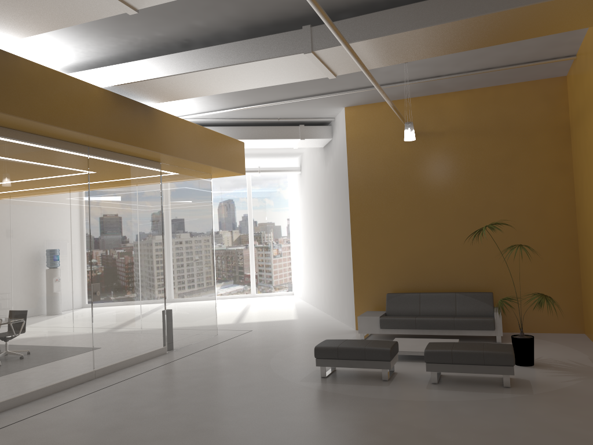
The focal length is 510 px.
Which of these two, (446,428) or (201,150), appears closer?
(446,428)

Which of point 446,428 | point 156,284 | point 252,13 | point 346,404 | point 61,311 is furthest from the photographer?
point 156,284

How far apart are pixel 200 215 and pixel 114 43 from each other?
4.01 m

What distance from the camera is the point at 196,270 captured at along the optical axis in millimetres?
9795

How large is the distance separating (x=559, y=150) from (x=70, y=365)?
854cm

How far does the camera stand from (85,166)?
23.9ft

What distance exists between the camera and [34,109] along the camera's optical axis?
19.3ft

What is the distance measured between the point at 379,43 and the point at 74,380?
5.80 meters

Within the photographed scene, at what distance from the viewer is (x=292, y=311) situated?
1365 cm

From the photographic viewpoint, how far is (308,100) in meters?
9.85

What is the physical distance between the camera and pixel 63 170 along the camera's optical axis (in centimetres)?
690

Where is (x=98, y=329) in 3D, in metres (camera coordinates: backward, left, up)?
(-7.32, 2.83, -1.52)

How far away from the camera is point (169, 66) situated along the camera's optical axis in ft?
22.2

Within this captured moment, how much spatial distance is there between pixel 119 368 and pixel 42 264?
83.2 inches

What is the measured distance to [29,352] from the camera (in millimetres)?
6225

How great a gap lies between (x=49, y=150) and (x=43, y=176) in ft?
1.22

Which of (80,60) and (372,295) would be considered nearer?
(80,60)

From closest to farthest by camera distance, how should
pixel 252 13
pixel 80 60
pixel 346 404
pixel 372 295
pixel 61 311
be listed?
1. pixel 346 404
2. pixel 252 13
3. pixel 61 311
4. pixel 80 60
5. pixel 372 295

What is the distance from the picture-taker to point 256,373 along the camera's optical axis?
23.2 feet

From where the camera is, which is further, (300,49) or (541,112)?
(541,112)

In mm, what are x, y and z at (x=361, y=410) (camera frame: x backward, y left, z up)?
(-5311, -674, -1943)

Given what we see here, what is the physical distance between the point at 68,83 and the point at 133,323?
3.70 m

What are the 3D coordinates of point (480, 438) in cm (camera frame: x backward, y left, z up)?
(-442, -159, -186)
